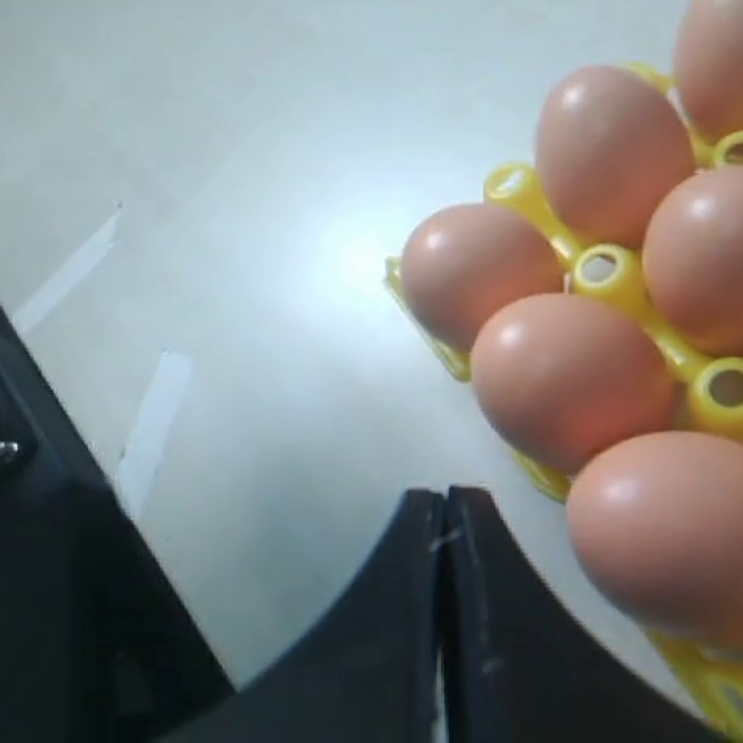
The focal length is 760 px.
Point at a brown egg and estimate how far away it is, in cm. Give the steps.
Location: (695, 533)
Opposite edges: (676, 637), (730, 439)
Size in pixels = √((730 - 676)² + (637 - 439)²) = 205 px
Real size ≈ 4.0 cm
Distance = focal length · real size / size in pixels = 760 · 4.0 / 205 = 14.8 cm
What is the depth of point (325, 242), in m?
0.319
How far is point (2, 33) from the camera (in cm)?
54.6
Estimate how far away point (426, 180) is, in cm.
31.3
